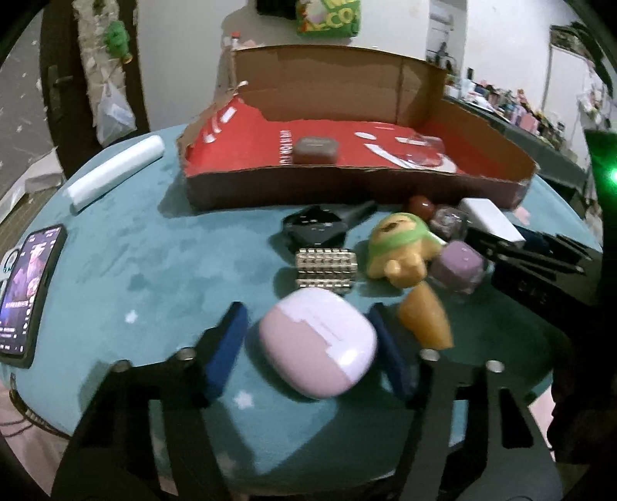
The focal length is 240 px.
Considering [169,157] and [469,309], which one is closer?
[469,309]

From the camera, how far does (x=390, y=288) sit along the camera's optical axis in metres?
0.135

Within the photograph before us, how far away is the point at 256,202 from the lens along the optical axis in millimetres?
184

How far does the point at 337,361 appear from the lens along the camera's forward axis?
0.082 m

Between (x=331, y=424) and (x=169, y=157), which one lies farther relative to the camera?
(x=169, y=157)

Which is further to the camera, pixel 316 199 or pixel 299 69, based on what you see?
pixel 299 69

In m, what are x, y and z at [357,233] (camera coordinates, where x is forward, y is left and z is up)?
(0.169, -0.037, 0.009)

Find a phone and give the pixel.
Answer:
(27, 289)

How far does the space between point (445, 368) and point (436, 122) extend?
16.86 inches

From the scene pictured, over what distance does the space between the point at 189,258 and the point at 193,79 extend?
1.447 metres

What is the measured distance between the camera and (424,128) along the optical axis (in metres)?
0.369

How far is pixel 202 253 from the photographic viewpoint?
152mm

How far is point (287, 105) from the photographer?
0.347 metres

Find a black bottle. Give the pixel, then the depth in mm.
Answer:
(320, 227), 145 mm

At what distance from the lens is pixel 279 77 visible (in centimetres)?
31.1

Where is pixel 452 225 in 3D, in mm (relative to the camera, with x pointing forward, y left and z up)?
(150, -106, 15)

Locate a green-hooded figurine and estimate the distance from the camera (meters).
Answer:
[401, 247], 0.121 meters

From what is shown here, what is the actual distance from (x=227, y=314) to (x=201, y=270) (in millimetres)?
52

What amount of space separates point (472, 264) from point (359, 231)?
0.276ft

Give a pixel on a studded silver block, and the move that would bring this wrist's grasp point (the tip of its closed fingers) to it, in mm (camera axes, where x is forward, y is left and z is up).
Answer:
(326, 268), offset (-9, -11, 23)

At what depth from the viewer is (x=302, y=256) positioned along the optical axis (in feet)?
0.400
